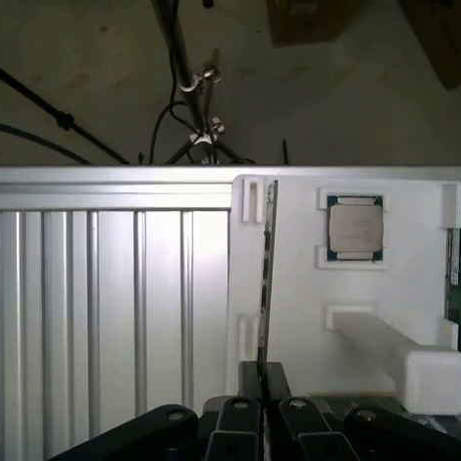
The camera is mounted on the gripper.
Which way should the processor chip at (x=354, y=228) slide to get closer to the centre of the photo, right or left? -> left
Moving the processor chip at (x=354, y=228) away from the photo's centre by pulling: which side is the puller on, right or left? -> right
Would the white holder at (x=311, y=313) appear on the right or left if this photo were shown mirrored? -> left
